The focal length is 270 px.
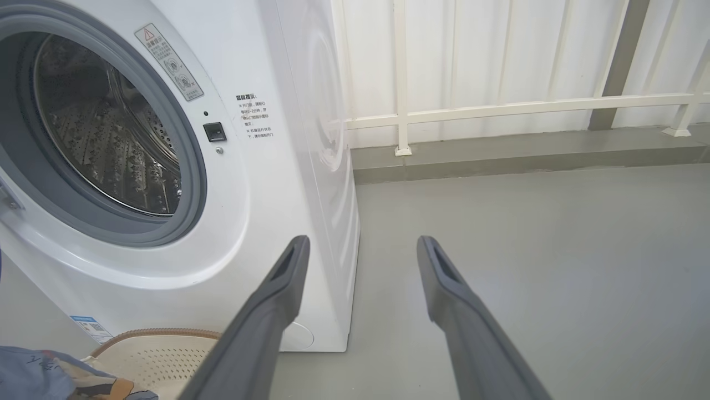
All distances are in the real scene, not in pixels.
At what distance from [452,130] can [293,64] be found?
1.069m

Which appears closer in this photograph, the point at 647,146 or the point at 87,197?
the point at 87,197

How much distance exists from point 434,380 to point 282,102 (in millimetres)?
502

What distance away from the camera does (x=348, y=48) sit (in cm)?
100.7

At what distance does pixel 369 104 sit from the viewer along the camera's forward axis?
1.106 m

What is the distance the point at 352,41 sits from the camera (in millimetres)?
993

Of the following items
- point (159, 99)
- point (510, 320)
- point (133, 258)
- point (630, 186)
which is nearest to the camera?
point (159, 99)

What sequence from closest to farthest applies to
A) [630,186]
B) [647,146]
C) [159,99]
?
[159,99], [630,186], [647,146]

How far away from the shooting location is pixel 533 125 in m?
1.198

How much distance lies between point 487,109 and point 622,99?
1.710 feet

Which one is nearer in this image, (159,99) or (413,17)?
(159,99)

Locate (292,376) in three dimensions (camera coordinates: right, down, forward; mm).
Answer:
(-122, 338, 505)

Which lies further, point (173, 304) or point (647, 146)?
point (647, 146)

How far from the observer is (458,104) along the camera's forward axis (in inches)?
43.36

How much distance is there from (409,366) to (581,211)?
0.719 meters

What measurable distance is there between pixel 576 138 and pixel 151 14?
1423 millimetres

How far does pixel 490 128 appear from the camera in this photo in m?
1.222

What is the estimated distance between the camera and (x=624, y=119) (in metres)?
1.135

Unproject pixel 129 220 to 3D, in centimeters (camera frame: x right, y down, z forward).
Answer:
(-39.3, 3.6, 45.1)

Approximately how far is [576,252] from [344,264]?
59.1cm

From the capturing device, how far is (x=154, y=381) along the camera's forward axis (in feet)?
1.661

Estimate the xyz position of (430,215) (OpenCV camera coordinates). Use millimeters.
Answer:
(243, 52, 894)

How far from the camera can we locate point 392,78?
1.049 m
